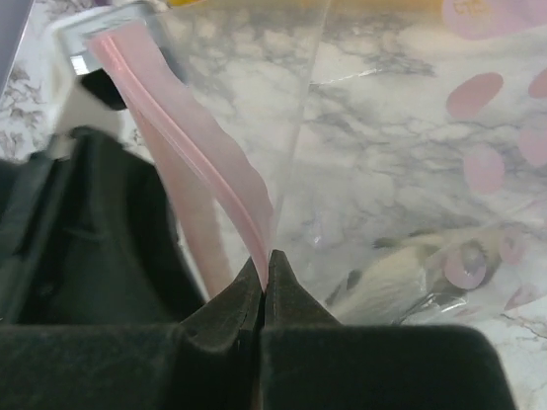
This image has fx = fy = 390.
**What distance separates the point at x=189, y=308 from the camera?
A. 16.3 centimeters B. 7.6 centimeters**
A. 16.3 centimeters

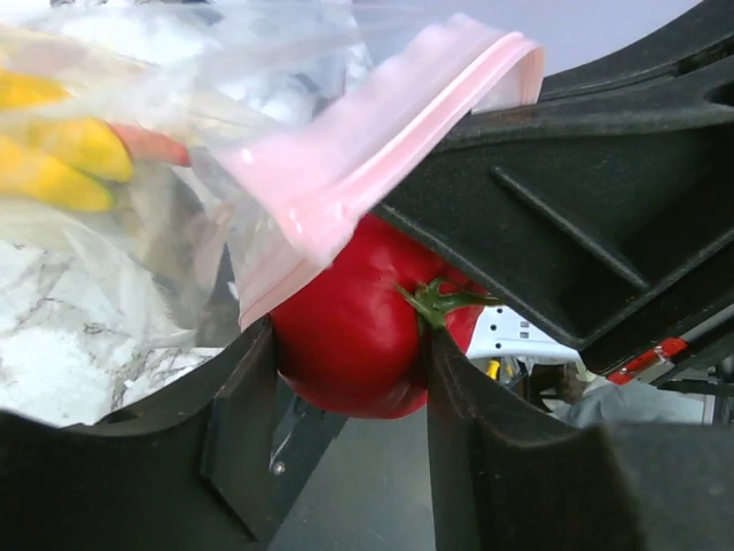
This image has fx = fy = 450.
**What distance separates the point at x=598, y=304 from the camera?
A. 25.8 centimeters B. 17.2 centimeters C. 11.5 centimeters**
C. 11.5 centimeters

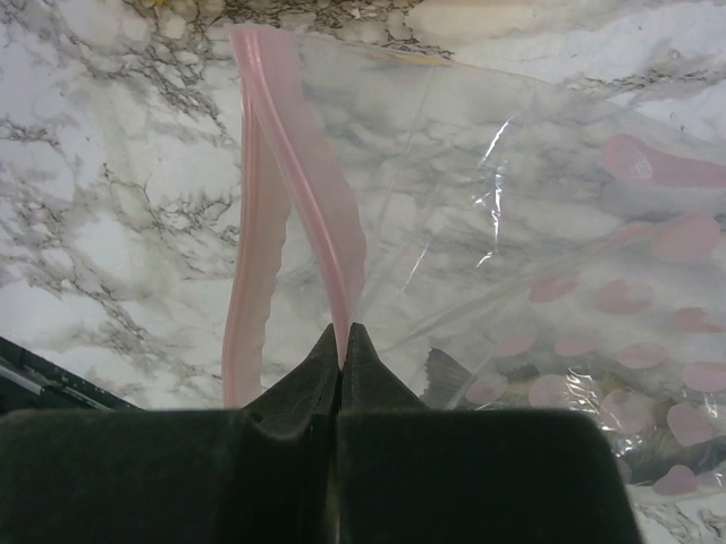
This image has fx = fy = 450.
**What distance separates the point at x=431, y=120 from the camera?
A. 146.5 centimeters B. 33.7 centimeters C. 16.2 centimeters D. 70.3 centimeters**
B. 33.7 centimeters

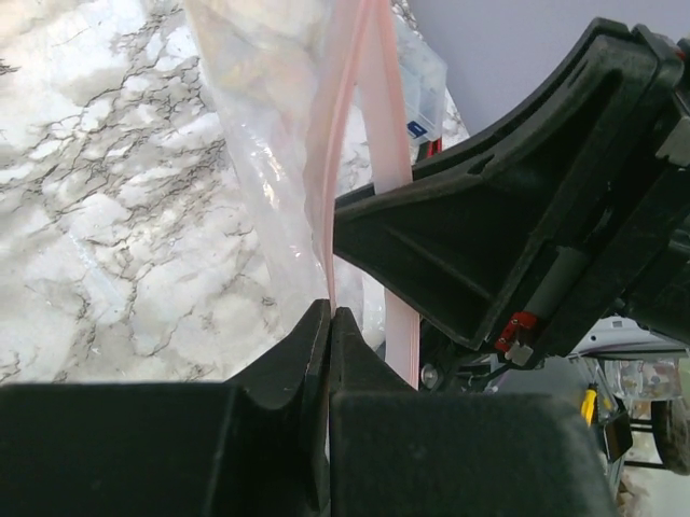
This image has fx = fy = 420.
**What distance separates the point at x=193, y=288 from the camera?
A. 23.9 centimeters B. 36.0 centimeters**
B. 36.0 centimeters

